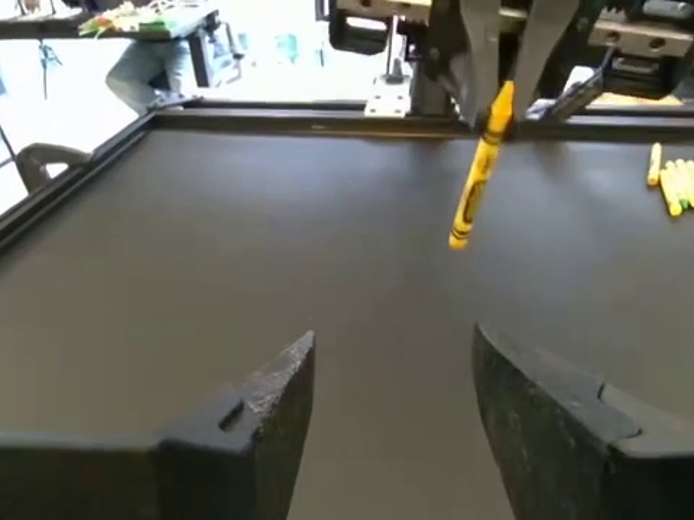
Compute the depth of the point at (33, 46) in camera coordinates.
The point at (33, 46) sits about 293.9 centimeters away.
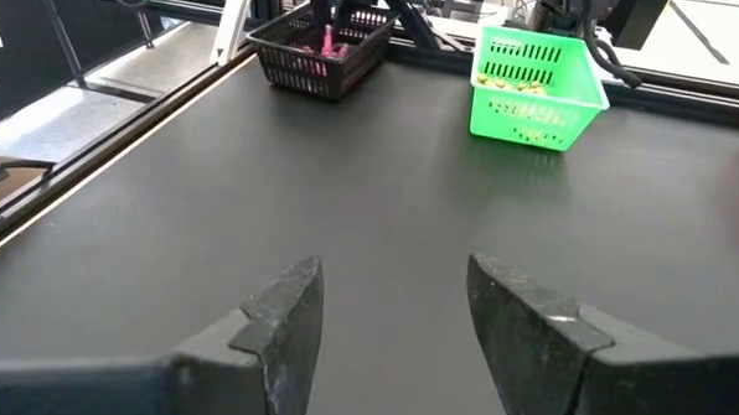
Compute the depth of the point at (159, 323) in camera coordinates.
The point at (159, 323) sits about 22.4 centimeters away.
